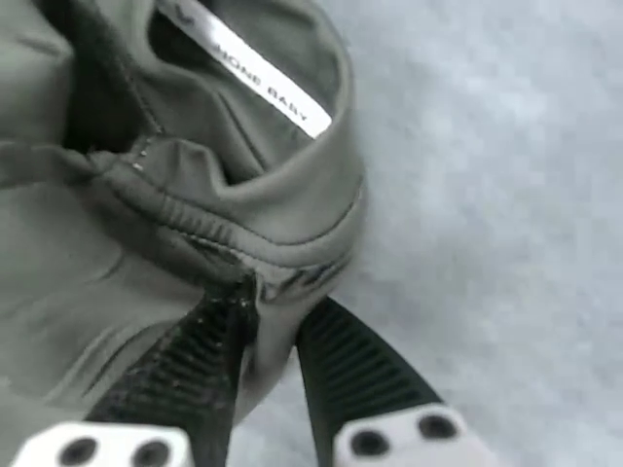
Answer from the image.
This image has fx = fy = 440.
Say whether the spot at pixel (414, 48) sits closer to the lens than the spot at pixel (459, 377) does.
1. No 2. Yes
2. Yes
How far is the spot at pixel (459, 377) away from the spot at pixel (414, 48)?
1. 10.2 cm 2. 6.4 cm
1. 10.2 cm
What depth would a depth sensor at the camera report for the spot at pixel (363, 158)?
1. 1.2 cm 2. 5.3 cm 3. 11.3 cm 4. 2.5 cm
3. 11.3 cm
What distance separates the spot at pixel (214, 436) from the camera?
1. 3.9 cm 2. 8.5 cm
2. 8.5 cm
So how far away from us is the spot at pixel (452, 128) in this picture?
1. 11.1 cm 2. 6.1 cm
1. 11.1 cm
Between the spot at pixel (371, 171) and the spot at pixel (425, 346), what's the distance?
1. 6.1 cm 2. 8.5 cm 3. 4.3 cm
1. 6.1 cm
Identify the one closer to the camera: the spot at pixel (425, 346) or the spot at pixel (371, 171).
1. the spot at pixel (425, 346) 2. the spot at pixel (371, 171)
2. the spot at pixel (371, 171)
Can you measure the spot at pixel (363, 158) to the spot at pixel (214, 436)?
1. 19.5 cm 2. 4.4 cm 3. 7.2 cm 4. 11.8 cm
3. 7.2 cm
